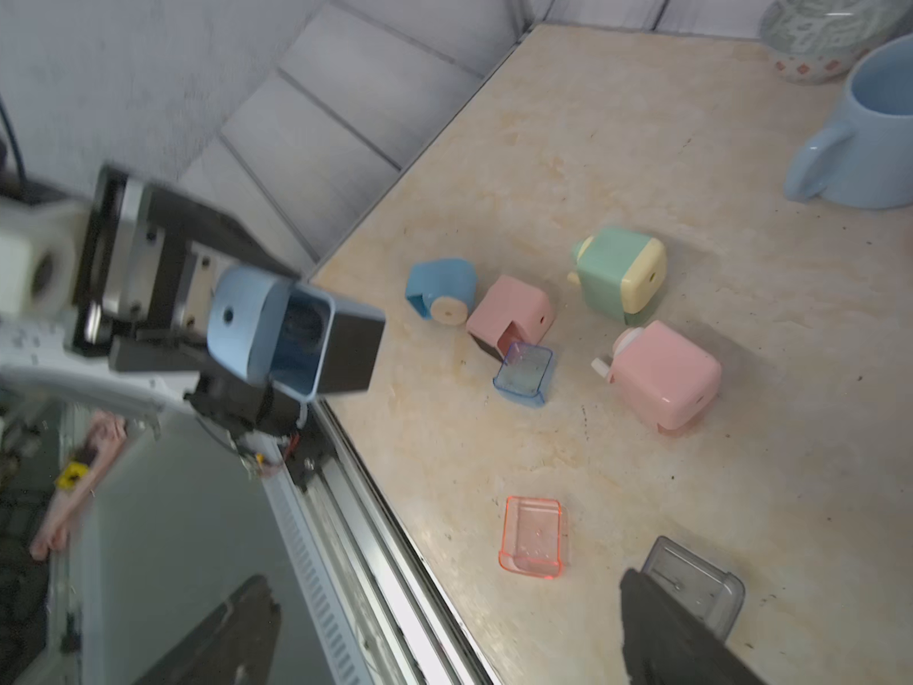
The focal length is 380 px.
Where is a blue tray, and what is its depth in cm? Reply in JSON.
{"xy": [522, 367], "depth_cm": 43.8}
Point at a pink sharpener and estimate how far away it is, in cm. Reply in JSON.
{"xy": [511, 311], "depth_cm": 41.3}
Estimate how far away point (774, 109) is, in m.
0.430
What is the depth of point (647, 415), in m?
0.344
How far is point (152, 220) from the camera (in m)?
0.185
